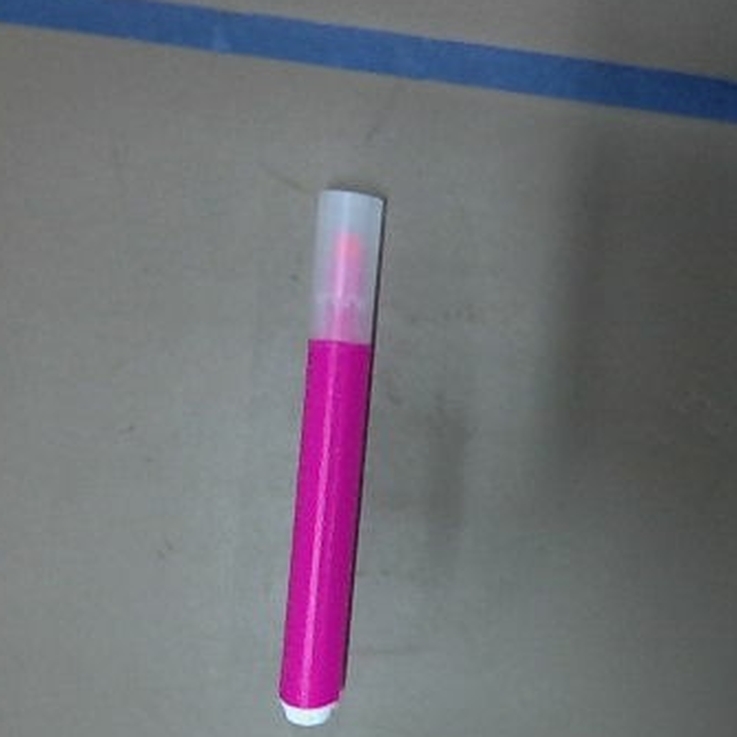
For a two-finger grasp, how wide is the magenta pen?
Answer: 1.5 centimeters.
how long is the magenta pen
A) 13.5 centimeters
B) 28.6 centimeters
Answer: A)
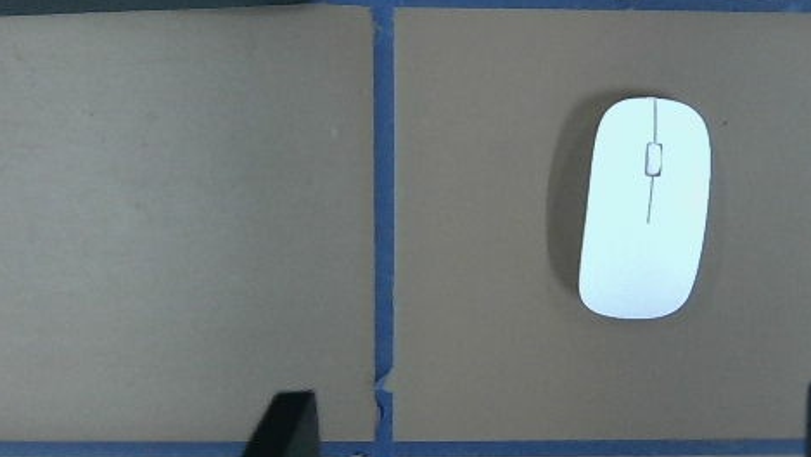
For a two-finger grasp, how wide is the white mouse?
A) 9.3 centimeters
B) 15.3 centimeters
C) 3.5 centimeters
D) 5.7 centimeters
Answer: D)
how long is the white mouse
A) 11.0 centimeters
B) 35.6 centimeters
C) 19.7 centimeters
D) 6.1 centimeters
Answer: A)
